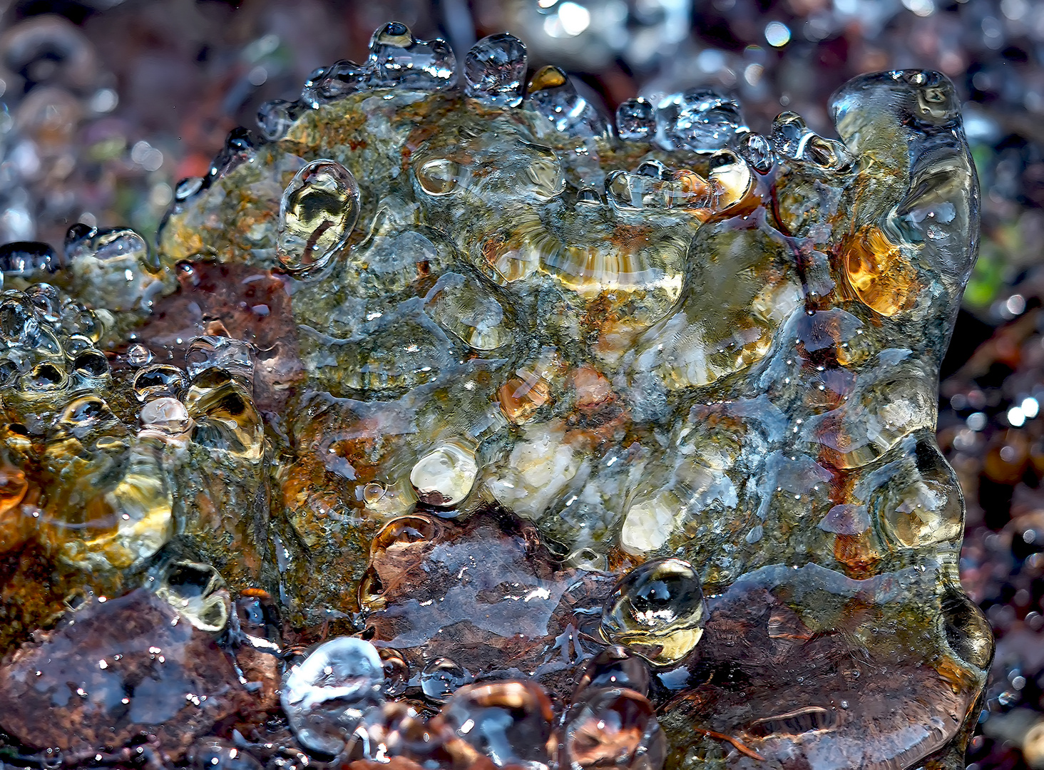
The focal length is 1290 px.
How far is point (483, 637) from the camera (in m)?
0.113
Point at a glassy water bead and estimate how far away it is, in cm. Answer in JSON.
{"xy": [501, 724], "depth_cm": 9.8}
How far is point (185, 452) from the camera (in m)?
0.112
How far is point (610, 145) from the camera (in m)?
0.135
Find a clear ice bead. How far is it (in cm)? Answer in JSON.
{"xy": [332, 693], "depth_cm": 10.7}
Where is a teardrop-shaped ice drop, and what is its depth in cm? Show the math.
Location: (316, 215)
Edge pixels: (292, 271), (337, 163)
Apparent size = √((337 - 292)² + (271 - 163)²) = 117 px
Actual size ≈ 1.1 cm
Depth = focal length × actual size / apparent size = 1290 × 1.1 / 117 = 12.1 cm
